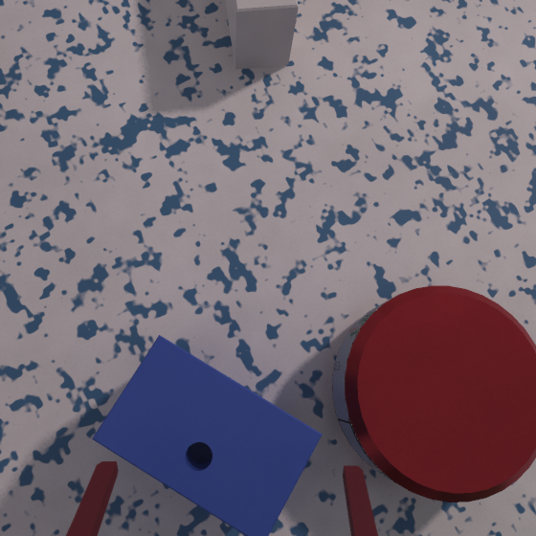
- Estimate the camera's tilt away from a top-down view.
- 14°
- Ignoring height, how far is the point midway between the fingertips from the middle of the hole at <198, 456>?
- 0.4 inches
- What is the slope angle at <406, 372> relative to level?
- 0°
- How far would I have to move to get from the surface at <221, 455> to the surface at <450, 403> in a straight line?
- 3.6 inches
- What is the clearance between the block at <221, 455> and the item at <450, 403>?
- 0.6 inches
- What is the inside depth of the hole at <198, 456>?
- 0.6 inches
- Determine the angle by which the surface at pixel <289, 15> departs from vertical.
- 0°
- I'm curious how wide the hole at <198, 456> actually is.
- 0.4 inches
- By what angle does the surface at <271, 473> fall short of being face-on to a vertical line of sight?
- 0°
